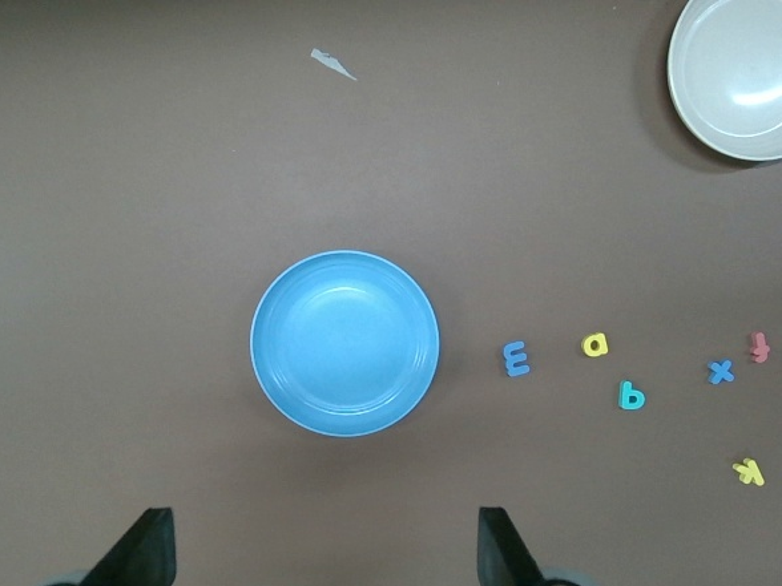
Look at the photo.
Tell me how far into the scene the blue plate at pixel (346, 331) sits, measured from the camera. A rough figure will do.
22 in
